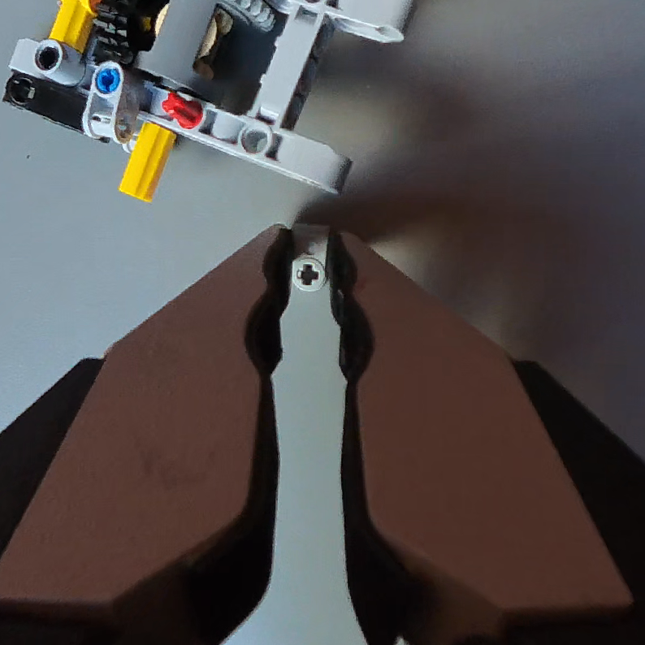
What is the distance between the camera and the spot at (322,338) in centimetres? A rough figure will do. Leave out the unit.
16
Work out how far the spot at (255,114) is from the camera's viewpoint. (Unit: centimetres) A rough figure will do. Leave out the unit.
13
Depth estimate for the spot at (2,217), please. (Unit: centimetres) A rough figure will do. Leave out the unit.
16
